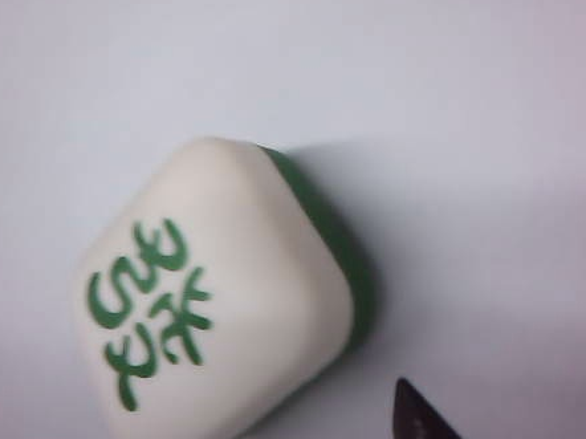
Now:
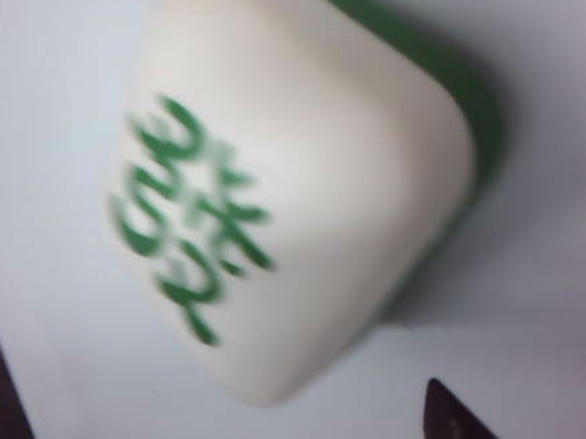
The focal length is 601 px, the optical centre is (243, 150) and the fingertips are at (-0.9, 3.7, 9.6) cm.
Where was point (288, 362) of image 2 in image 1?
out of view
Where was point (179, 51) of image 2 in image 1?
[189, 193]
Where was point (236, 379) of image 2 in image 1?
out of view
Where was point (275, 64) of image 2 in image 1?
[249, 226]
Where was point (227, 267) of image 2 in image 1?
[167, 354]
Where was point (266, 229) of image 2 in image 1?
[206, 335]
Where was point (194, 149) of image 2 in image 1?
[175, 262]
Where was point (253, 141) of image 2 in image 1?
[220, 272]
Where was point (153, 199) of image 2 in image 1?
[128, 287]
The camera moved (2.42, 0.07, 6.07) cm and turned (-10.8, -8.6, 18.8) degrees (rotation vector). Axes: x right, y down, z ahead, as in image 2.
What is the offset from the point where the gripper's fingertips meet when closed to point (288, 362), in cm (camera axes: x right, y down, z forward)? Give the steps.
In image 1: out of view, so can't triangulate
Estimated depth: about 14.3 cm
Right of the camera = (x - centre x) * depth / focal length = (288 - 243) * 14.3 / 601 = 1.1 cm
Down from the camera = (y - centre y) * depth / focal length = (362 - 150) * 14.3 / 601 = 5.0 cm
Offset = (right, down, depth) - fingertips = (1.1, 5.0, 14.3) - (-0.9, 3.7, 9.6) = (2.0, 1.3, 4.7) cm
Between the fingers? no
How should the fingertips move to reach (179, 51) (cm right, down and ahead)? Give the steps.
In image 1: (189, 193)
Lens distortion: small
Without the rotation = (189, 193) rotated by (10.8, 8.6, -18.8) degrees = (276, 82)
Disparity in x = 276 - 179 = 97 px
Pixels from centre = 276 - 243 = 33 px
Depth = (focal length * move right - pixels from centre * move ahead) / disparity = (601 * 2.42 - 33 * 6.07) / 97 = (1454.42 - 200.31) / 97 = 1254.11 / 97 = 12.9 cm
Right of the camera = (x - centre x) * depth / focal length = (179 - 243) * 12.9 / 601 = -1.4 cm
Down from the camera = (y - centre y) * depth / focal length = (51 - 150) * 12.9 / 601 = -2.1 cm
Offset = (right, down, depth) - fingertips = (-1.4, -2.1, 12.9) - (-0.9, 3.7, 9.6) = (-0.5, -5.8, 3.3) cm
Between the fingers? no
